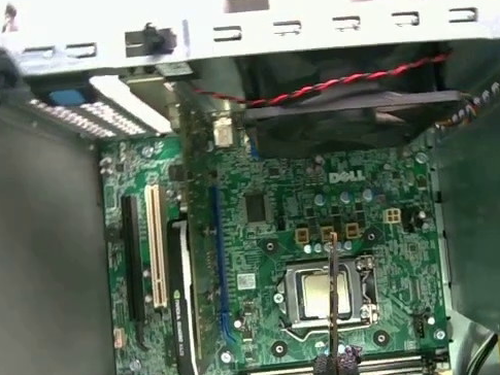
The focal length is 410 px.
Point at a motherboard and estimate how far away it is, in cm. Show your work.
Pixel: (219, 230)
Endpoints: (110, 283), (438, 248)
Size in the image = √((438 - 110)² + (283 - 248)²) = 330 px
Real size ≈ 24.3 cm
Depth = focal length × real size / size in the image = 410 × 24.3 / 330 = 30.2 cm
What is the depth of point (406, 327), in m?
0.302
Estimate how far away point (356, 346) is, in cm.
30.0
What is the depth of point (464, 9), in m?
0.152
